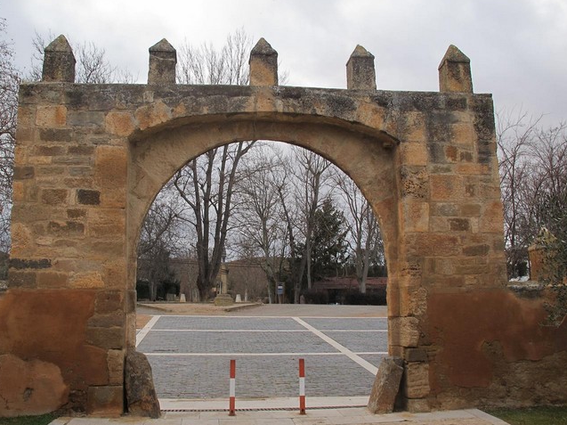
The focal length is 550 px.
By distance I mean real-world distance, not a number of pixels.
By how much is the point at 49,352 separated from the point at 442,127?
5.49 m

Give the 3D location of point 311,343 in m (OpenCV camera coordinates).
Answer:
(0.73, 3.45, 14.43)

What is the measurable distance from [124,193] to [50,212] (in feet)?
2.92

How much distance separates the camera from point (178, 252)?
3781 centimetres

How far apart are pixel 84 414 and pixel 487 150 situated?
586cm

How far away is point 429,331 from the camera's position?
21.9 feet

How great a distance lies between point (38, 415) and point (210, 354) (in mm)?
6480

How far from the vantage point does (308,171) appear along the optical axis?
38.1 metres

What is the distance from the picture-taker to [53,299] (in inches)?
245

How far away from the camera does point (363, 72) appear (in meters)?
7.12

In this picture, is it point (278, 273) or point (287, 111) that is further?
point (278, 273)

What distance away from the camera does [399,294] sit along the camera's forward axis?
6.93 meters

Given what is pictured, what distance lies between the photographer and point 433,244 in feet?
22.6

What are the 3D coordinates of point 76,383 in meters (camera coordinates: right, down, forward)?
(-2.34, 1.94, 6.10)

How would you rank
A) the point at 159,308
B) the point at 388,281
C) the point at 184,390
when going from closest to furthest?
the point at 388,281 → the point at 184,390 → the point at 159,308

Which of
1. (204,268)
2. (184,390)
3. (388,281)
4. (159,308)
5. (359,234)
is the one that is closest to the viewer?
(388,281)

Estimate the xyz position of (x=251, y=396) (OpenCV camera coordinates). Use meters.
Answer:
(-0.48, 2.75, 8.16)

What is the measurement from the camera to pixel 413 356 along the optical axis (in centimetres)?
660

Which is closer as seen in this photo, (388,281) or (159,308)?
(388,281)

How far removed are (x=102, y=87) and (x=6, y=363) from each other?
340cm

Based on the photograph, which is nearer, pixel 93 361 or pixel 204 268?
pixel 93 361

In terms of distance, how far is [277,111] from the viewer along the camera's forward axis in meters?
6.75

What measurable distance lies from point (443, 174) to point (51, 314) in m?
5.05
